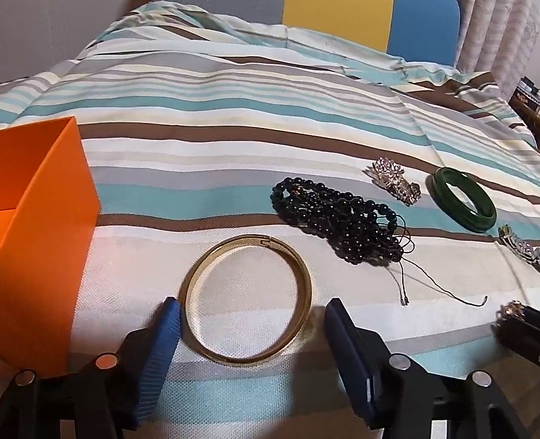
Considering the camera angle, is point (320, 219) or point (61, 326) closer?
point (61, 326)

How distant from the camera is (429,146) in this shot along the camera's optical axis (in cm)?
28.1

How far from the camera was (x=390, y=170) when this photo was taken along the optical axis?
22.0 centimetres

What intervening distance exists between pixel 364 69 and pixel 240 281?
90.2cm

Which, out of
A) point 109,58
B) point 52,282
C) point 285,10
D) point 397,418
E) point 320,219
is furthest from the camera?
point 285,10

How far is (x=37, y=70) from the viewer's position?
894 mm

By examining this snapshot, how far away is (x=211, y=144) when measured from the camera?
19.9 cm

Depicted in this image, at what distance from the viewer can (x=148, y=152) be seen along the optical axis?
18.1cm

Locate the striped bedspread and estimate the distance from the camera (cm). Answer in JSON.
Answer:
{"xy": [255, 127], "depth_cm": 22.3}

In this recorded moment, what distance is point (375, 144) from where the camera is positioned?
248 millimetres

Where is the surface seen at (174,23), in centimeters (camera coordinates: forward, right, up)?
(55.1, -21.2, 45.6)

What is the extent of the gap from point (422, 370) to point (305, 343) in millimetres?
52

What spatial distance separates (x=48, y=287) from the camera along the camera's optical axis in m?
0.081

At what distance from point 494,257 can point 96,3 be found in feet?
4.428

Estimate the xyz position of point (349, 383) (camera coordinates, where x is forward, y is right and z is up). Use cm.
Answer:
(7.9, 2.5, -5.0)

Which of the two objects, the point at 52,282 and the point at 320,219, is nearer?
the point at 52,282

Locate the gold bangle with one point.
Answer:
(245, 298)

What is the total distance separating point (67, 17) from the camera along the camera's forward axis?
30.43 inches

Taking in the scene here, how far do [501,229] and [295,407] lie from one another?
0.244 metres
